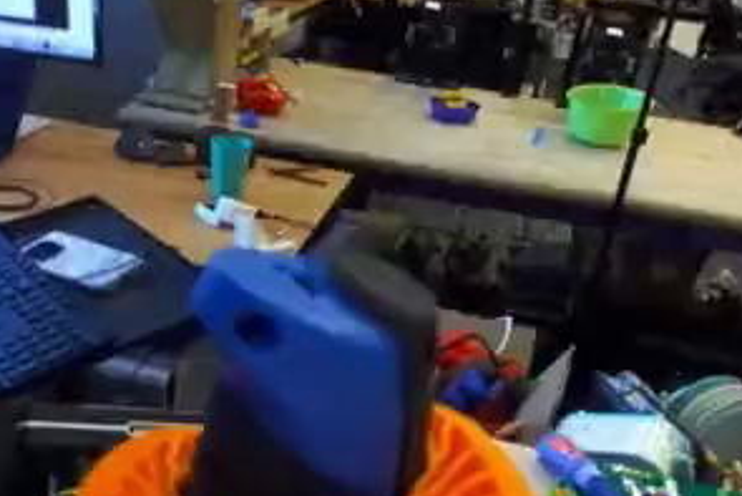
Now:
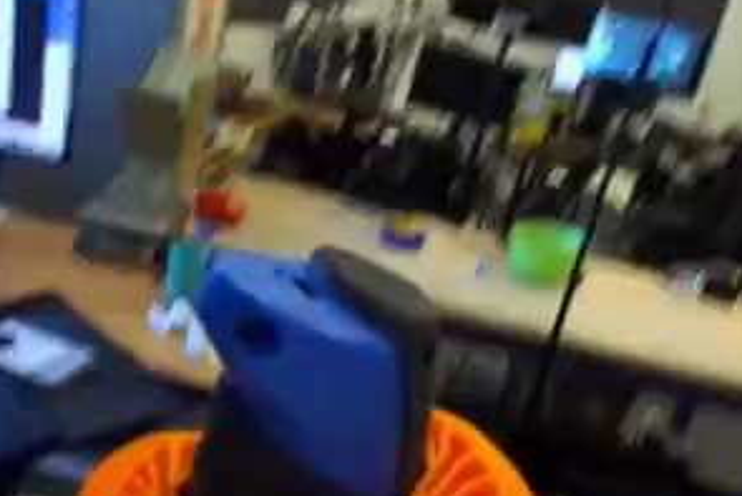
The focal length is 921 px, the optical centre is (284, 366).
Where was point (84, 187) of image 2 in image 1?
[122, 86]
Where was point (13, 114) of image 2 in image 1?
[40, 19]
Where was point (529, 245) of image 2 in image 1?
[587, 110]
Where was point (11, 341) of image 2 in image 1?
[61, 248]
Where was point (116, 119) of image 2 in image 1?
[147, 11]
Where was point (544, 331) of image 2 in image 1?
[607, 199]
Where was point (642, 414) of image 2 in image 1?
[715, 274]
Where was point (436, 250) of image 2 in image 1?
[490, 118]
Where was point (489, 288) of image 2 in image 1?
[546, 156]
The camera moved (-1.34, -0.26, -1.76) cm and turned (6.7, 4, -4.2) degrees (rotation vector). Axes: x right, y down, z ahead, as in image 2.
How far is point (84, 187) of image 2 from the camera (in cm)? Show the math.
In image 1: (122, 86)
Lens distortion: small
With the camera's turn undone = (122, 86) rotated by (-6.7, -4, 4.2) degrees = (77, 184)
Parallax in x = 77 - 84 = -7 px, too small to triangulate
Depth by eye ≈ 243.9 cm
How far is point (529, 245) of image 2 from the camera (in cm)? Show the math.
In image 1: (587, 110)
Lens distortion: small
With the camera's turn undone = (587, 110) rotated by (-6.7, -4, 4.2) degrees = (524, 246)
Parallax in x = 524 - 529 = -5 px, too small to triangulate
Depth by eye ≈ 258.1 cm
